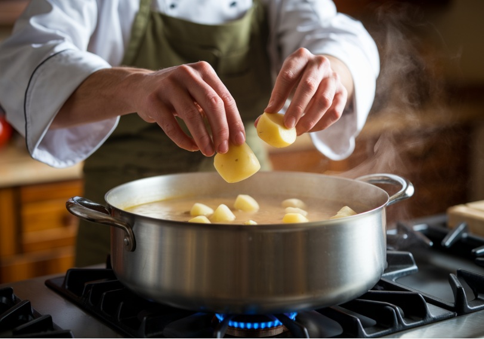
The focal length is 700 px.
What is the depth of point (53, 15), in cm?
111.0
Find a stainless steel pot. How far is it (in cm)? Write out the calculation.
Location: (247, 248)
Opposite edges: (71, 212), (384, 243)
Apparent size = sqrt((384 - 71)^2 + (243 - 212)^2) = 315 px
Real size: about 34.3 cm
Depth = focal length * real size / apparent size = 700 * 34.3 / 315 = 76.2 cm
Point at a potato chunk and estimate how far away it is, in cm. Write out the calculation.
Location: (236, 163)
Opposite edges: (215, 167), (257, 159)
Apparent size = sqrt((257 - 215)^2 + (167 - 159)^2) = 43 px
Real size: about 5.5 cm
Depth = focal length * real size / apparent size = 700 * 5.5 / 43 = 89.5 cm
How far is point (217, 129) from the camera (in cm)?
82.0
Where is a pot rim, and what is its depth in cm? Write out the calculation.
Location: (257, 226)
Opposite edges: (111, 209), (386, 204)
Apparent size = sqrt((386 - 111)^2 + (209 - 204)^2) = 275 px
Real size: about 29.1 cm
Depth = focal length * real size / apparent size = 700 * 29.1 / 275 = 74.1 cm
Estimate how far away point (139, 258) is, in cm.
78.5
